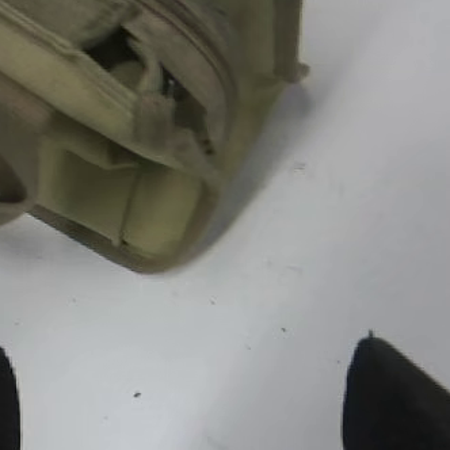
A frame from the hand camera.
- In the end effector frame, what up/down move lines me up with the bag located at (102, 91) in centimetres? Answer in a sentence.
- Offset is 3.6 cm up.
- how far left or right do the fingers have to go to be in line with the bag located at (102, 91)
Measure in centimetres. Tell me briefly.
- Best guess: 2.2 cm left.
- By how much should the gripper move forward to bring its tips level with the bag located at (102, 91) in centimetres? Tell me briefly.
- Looks like 10.6 cm.
